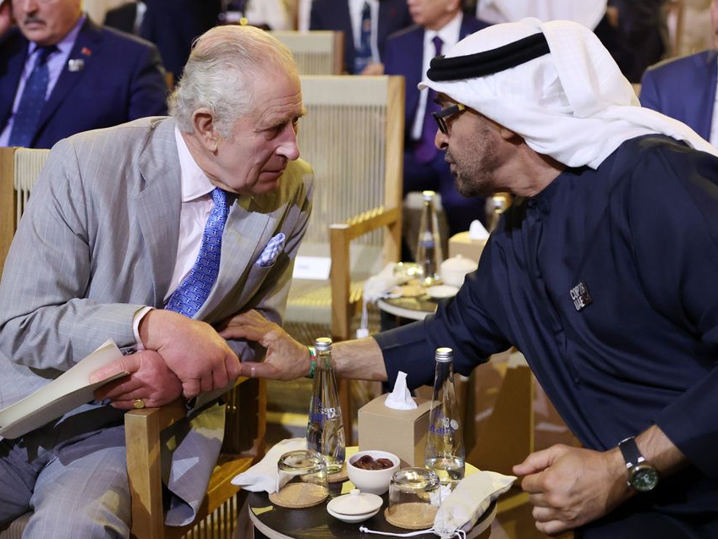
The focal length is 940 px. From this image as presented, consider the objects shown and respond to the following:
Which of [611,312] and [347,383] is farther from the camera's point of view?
[347,383]

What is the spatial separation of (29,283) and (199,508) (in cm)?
61

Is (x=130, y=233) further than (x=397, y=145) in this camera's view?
No

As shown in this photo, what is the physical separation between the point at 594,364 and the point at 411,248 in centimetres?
265

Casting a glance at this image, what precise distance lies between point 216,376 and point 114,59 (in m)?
2.17

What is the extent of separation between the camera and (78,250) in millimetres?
1985

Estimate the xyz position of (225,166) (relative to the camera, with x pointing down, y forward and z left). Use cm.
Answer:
(-23, 207, 29)

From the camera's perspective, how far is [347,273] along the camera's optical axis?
10.8 feet

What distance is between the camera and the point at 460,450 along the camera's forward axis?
190 centimetres

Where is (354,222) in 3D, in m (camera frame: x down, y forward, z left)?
(-0.17, 3.42, 0.02)

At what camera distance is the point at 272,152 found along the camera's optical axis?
2.07 m

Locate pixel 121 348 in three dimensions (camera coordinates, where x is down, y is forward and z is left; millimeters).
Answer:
(162, 1925, 488)

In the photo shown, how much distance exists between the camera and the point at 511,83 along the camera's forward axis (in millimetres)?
1798

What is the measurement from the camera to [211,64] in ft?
6.58

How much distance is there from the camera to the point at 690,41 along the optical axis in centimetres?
550

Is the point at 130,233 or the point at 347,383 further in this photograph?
the point at 347,383

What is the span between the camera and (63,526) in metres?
1.82

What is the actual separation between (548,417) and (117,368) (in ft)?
5.97

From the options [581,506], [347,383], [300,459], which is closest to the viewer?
[581,506]

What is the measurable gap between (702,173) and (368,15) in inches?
185

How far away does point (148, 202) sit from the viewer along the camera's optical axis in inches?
80.7

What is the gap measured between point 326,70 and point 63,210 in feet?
11.6

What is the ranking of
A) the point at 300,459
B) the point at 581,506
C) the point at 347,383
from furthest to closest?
the point at 347,383
the point at 300,459
the point at 581,506
